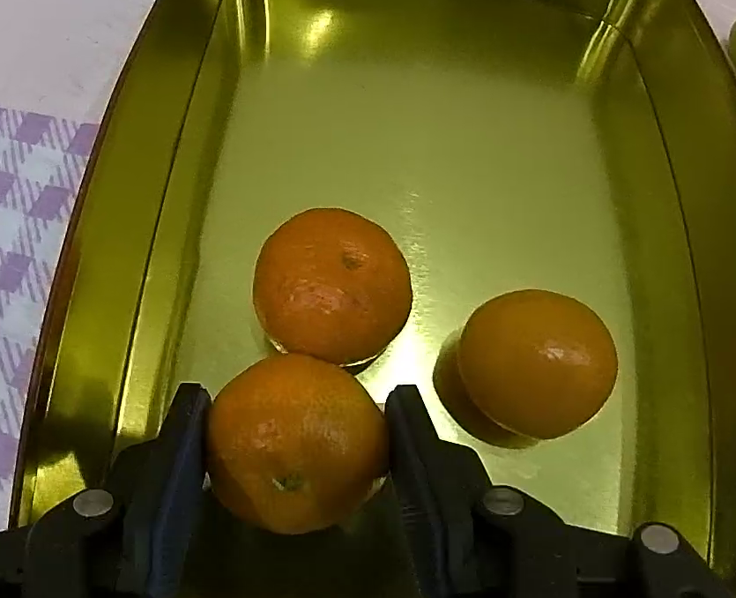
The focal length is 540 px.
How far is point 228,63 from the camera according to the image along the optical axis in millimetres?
174

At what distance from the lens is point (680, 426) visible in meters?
0.144

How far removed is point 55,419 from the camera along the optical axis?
0.094 metres

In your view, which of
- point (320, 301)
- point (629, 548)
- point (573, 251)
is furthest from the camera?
point (573, 251)

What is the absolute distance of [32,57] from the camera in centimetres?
17.5

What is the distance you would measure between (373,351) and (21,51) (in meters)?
0.191

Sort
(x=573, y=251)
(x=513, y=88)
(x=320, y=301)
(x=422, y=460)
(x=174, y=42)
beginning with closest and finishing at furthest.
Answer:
(x=422, y=460) < (x=320, y=301) < (x=174, y=42) < (x=573, y=251) < (x=513, y=88)

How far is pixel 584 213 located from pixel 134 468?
0.485ft

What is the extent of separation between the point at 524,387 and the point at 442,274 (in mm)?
47

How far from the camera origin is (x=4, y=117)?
163 mm

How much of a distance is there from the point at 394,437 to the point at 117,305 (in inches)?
2.94

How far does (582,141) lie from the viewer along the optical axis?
0.176 meters

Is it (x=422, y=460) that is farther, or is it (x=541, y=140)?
(x=541, y=140)

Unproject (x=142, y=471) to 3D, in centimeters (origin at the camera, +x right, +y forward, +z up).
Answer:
(-3.8, 8.5, -3.0)

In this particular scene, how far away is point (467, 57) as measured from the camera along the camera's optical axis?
184 mm

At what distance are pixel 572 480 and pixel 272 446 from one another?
86mm

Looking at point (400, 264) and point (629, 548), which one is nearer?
point (629, 548)

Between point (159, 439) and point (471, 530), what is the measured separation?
0.057 meters

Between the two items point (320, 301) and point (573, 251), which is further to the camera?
point (573, 251)

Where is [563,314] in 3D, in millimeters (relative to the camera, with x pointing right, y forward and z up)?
(46, 121, -4)

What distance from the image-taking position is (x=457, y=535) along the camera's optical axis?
3.01 inches

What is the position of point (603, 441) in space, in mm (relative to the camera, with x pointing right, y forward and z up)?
(67, 141, -41)

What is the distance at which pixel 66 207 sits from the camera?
15.3 centimetres
